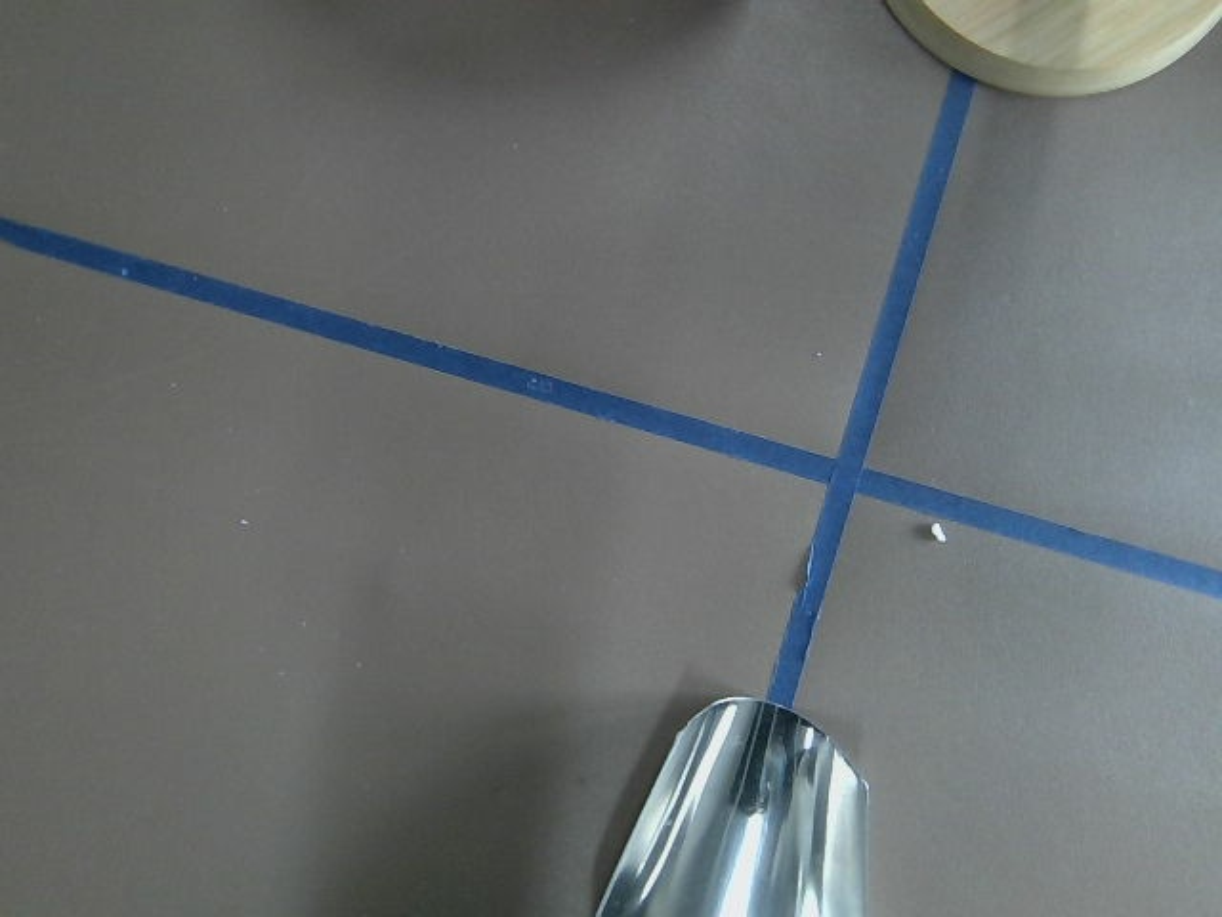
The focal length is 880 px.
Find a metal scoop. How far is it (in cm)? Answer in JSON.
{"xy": [749, 830], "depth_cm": 31.7}
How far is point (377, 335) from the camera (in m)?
0.342
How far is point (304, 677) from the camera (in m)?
0.338
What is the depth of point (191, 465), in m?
0.342
